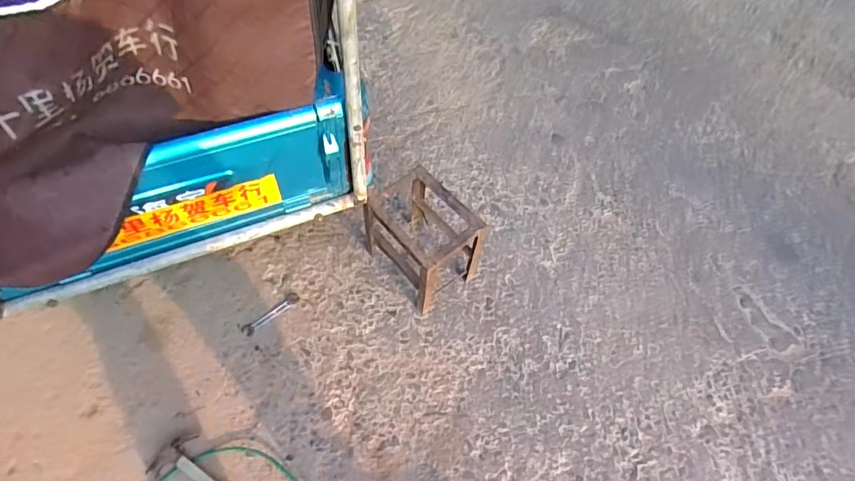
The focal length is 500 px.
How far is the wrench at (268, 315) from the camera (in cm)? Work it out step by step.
Edge pixels: (242, 333), (297, 294)
Physical size across the view: about 19.5 cm
Apparent size = sqrt((297 - 242)^2 + (333 - 294)^2) = 67 px
Depth = focal length * physical size / apparent size = 500 * 19.5 / 67 = 145.5 cm
